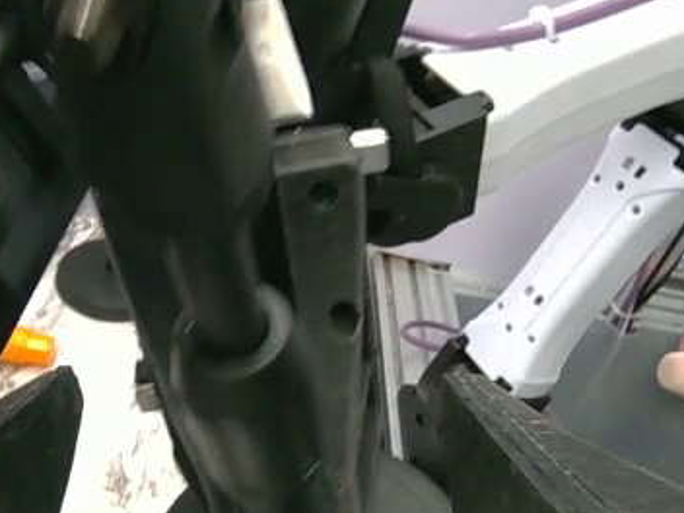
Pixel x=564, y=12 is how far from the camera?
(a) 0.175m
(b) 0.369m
(b) 0.369m
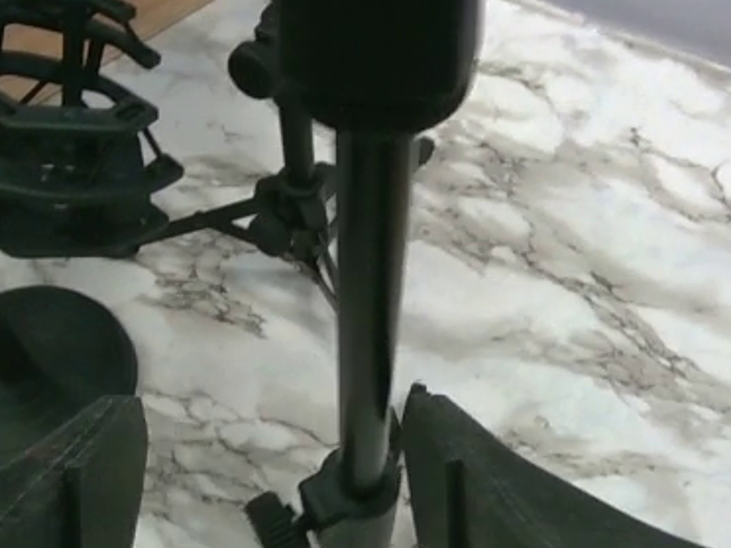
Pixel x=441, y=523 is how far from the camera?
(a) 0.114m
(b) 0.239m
(a) 0.114m
